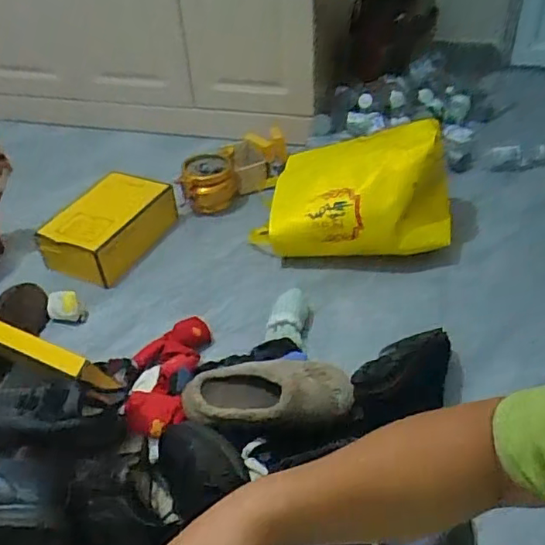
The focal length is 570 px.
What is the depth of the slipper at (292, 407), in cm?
88.4
